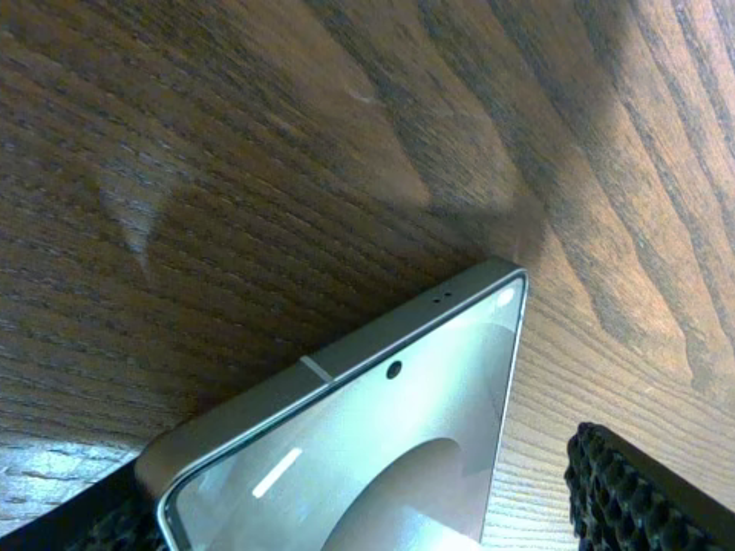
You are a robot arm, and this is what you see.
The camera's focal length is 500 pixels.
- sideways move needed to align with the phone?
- Left 9 mm.
